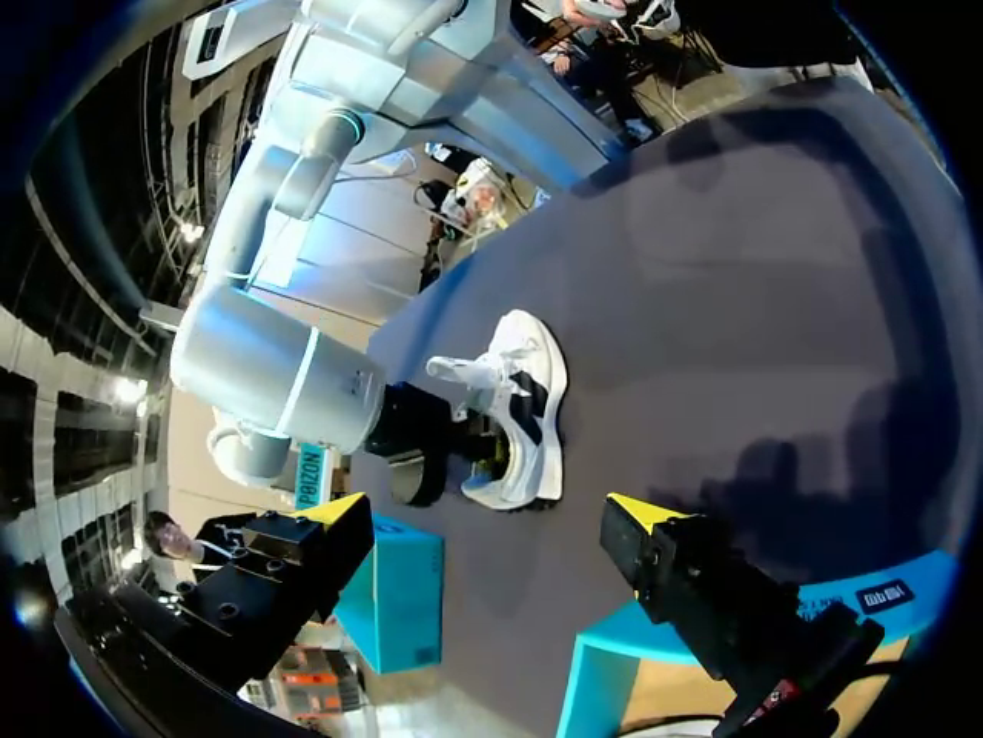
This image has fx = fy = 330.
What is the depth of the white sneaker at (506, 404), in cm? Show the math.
Real size ≈ 20.8 cm
Opposite edges: (489, 345), (534, 498)
Apparent size = √((534 − 489)² + (498 − 345)²) = 159 px
Depth = focal length × real size / apparent size = 330 × 20.8 / 159 = 43.2 cm
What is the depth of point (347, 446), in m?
0.260
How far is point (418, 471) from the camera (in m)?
0.298
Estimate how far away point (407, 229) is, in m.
2.732
